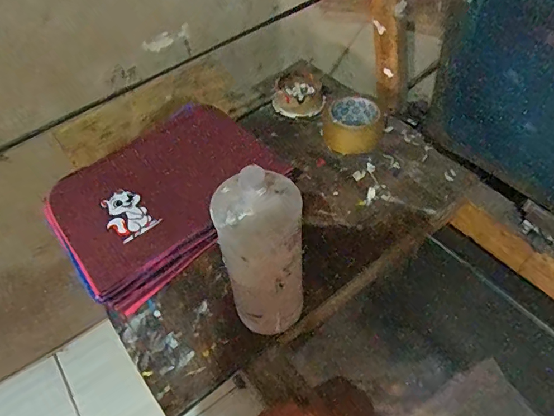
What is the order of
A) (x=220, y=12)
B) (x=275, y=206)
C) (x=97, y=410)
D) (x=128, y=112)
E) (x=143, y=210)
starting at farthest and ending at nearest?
1. (x=97, y=410)
2. (x=220, y=12)
3. (x=128, y=112)
4. (x=143, y=210)
5. (x=275, y=206)

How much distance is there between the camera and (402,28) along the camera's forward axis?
2.239 feet

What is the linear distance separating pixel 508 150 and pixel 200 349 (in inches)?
18.02

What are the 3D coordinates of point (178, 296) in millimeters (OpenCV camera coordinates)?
(-129, 116, 556)

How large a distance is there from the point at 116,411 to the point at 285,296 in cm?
92.3

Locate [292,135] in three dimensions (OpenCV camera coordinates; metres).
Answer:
(0.027, -0.126, 0.735)

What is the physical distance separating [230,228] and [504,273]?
1.438 ft

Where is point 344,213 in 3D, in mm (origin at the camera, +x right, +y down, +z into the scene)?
(101, 8, 632)

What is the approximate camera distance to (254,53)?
0.929m

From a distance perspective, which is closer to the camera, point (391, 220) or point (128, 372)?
point (391, 220)

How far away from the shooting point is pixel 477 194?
0.635 m

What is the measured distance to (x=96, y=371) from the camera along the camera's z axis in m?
1.158

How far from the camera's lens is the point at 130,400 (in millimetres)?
1133

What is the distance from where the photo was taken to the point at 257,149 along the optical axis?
0.738 m

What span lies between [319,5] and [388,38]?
20.0 centimetres

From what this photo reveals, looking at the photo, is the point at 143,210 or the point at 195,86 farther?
the point at 195,86

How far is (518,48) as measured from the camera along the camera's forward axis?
18.82 inches

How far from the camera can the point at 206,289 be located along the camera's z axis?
1.836 ft

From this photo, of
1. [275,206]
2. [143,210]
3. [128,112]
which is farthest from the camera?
[128,112]

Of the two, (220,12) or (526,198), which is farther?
(220,12)

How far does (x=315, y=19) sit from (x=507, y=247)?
55.6 centimetres

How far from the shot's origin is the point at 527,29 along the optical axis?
18.10 inches

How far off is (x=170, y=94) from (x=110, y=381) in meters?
0.783
